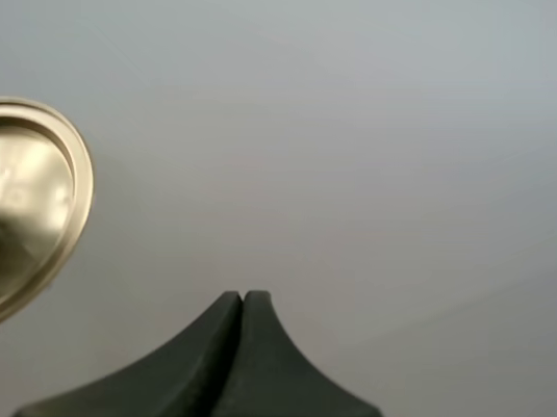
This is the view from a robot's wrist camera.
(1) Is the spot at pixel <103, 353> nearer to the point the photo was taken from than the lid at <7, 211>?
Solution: Nope.
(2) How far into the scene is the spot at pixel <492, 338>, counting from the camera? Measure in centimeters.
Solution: 38.8 centimeters.
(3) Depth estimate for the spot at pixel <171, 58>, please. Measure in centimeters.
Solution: 40.3 centimeters.
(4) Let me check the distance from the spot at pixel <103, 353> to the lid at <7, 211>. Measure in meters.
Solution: 0.246 meters.
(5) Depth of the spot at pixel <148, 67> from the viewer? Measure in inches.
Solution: 16.0 inches.
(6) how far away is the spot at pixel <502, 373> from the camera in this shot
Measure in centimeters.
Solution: 39.1 centimeters.
